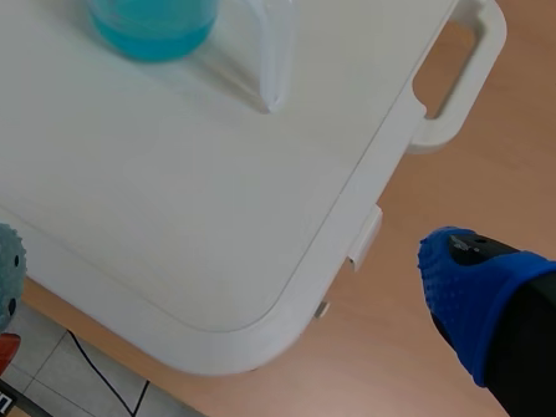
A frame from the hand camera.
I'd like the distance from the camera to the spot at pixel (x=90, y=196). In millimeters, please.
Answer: 267 millimeters
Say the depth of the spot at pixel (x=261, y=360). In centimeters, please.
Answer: 26.1 centimeters
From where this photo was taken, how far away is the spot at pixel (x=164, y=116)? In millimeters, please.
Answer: 289 millimeters
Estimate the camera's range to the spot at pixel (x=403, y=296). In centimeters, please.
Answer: 52.7 centimeters
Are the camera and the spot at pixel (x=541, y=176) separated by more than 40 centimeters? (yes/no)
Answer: yes
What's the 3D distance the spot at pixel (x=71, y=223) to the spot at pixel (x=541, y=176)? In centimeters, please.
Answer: 57.3 centimeters
